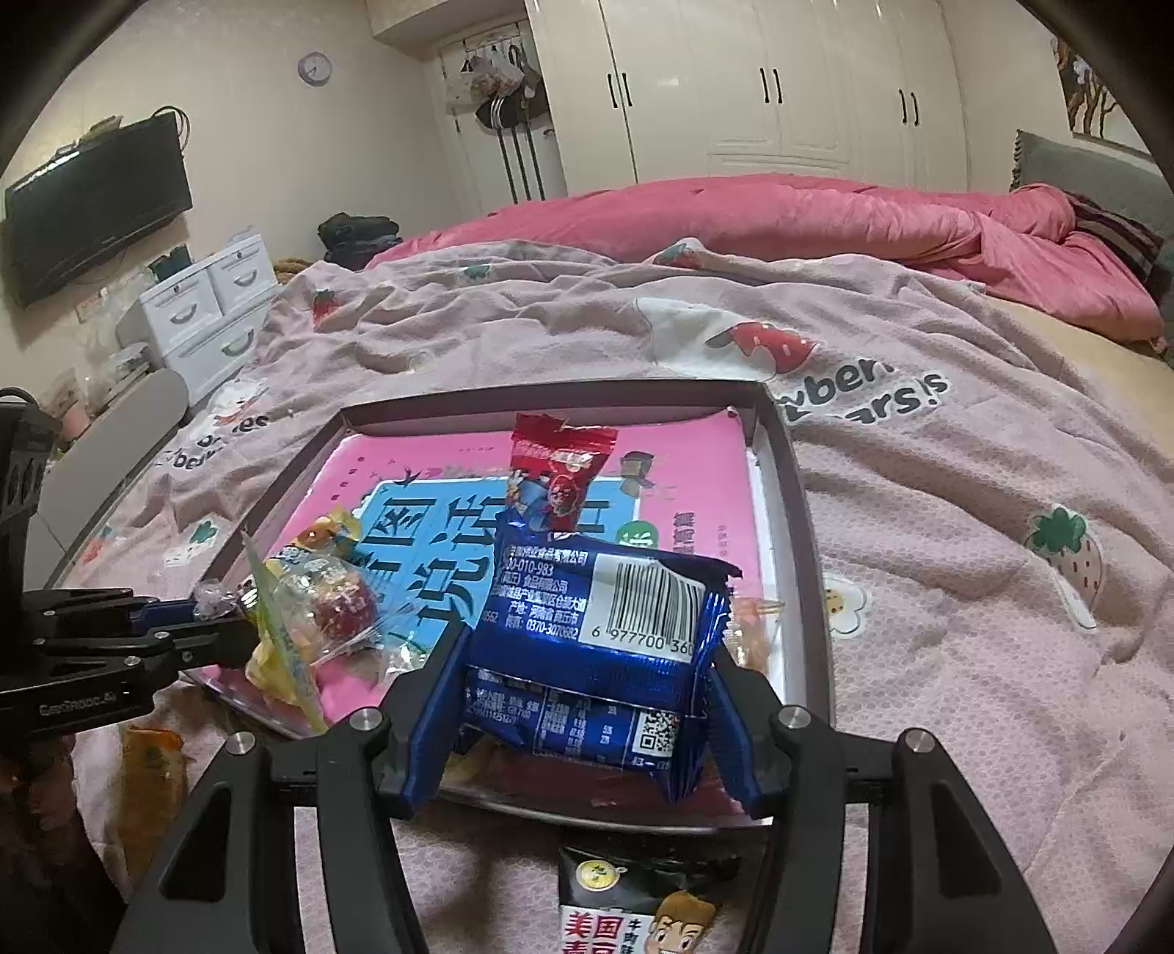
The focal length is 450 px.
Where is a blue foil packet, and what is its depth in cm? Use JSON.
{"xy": [577, 614], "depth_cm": 10.4}
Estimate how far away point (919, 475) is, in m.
0.180
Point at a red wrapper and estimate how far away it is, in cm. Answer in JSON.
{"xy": [556, 461], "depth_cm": 14.5}
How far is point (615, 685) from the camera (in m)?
0.096
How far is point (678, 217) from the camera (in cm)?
52.5
